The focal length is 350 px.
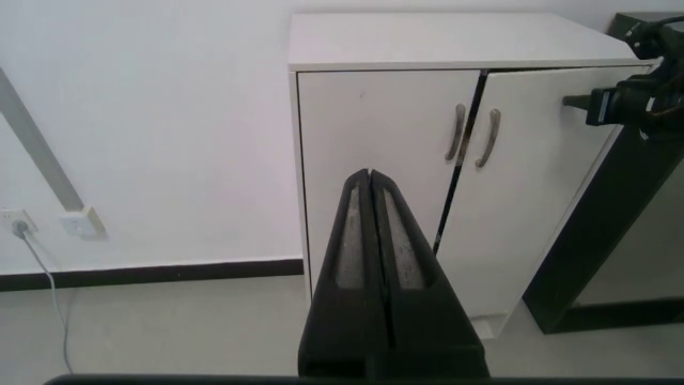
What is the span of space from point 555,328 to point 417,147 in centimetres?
76.4

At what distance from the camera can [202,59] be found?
64.4 cm

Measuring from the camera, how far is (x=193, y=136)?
2.430 feet

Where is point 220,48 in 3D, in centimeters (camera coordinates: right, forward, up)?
(-22.1, 63.6, 27.2)

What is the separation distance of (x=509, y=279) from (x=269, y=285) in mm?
636

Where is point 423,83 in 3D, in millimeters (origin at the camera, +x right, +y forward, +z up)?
(103, 437, 142)

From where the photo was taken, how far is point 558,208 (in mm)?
610

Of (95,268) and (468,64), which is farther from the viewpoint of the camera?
(95,268)

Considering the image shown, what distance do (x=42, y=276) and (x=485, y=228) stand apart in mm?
1159

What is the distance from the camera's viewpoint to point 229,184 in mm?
828

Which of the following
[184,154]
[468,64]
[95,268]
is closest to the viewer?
[468,64]

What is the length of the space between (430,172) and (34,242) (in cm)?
100.1

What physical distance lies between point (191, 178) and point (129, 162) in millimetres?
131

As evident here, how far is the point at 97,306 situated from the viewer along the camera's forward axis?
0.962m

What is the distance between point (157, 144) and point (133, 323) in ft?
1.688

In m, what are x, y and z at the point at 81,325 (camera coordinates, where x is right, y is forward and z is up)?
(-0.693, 0.925, -0.342)

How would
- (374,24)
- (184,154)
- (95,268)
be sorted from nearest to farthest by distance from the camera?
1. (374,24)
2. (184,154)
3. (95,268)

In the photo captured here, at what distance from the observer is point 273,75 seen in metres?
0.674

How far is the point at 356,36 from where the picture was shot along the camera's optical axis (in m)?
0.495

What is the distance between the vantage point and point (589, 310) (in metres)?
0.913

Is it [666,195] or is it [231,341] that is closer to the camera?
[666,195]

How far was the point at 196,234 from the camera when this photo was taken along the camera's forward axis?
923mm

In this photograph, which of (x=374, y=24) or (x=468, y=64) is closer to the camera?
(x=468, y=64)
